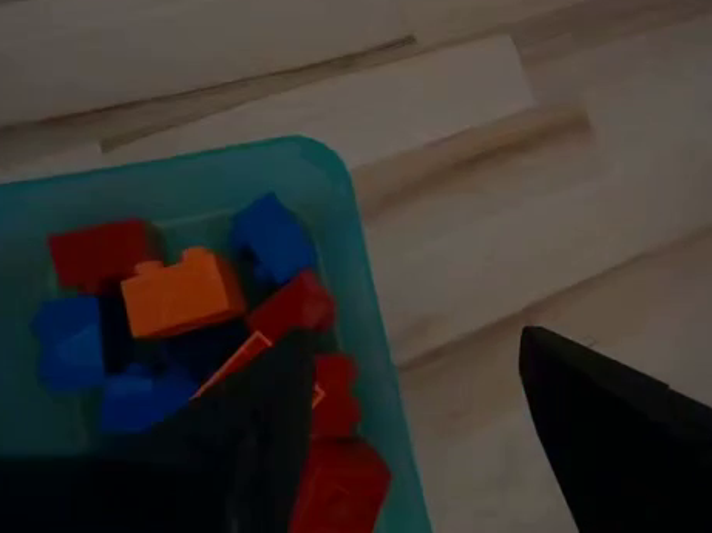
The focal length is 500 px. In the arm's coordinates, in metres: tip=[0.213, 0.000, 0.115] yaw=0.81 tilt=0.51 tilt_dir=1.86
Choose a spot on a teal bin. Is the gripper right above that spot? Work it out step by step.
Teal bin: pixel (360, 271)
Going straight down, the gripper lands at: (336, 326)
Offset right in the image ≈ 0.002 m
Offset up in the image ≈ 0.021 m
Image right, in the arm's axes = (cos(yaw), sin(yaw)) = (cos(0.81), sin(0.81)) = (0.689, 0.724)
Image up, in the arm's axes = (-sin(yaw), cos(yaw)) = (-0.724, 0.689)
Move = offset right · image right + offset up · image up = 0.002 · (0.689, 0.724) + 0.021 · (-0.724, 0.689) = (-0.014, 0.016) m
Target = tip + move = (0.213, 0.000) + (-0.014, 0.016) = (0.199, 0.016) m
Distance to move = √((-0.014)² + 0.016²) = 0.021 m
Lined up (within 0.02 m)? 0.021 ≥ 0.02, so no
